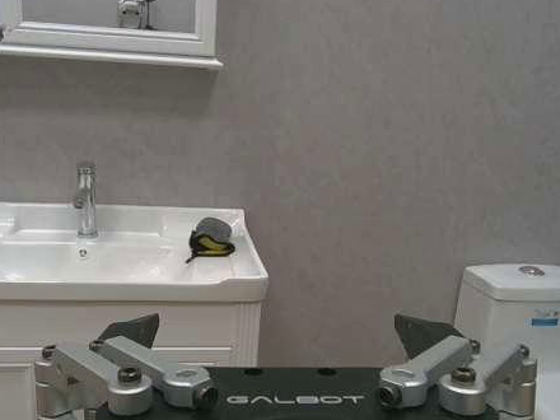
Q1. In this picture, how far from the camera is the small dark towel seen at [211, 237]? Use m.
A1. Roughly 1.18 metres.

Q2. Is the white washbasin seen at [45, 284] or the spot at pixel [404, 139] the nearer one?
A2. The white washbasin seen at [45, 284].

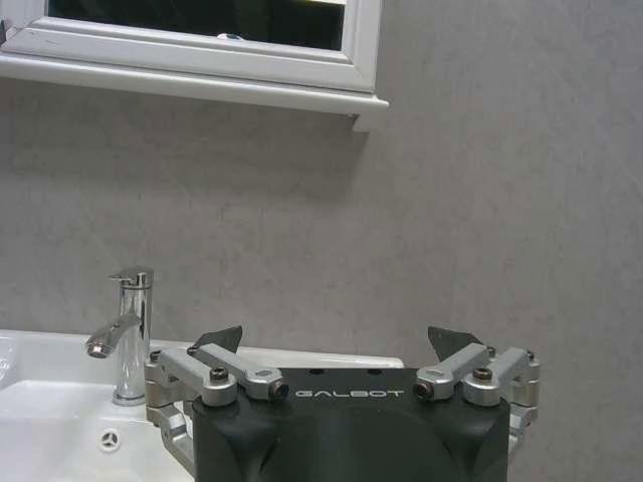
Q3. In this picture, how far from the camera is the spot at pixel [520, 289]? Use m.
A3. Roughly 0.66 metres.

Q4. Is the spot at pixel [120, 461] or the spot at pixel [294, 338] the nearer one?
A4. The spot at pixel [120, 461].

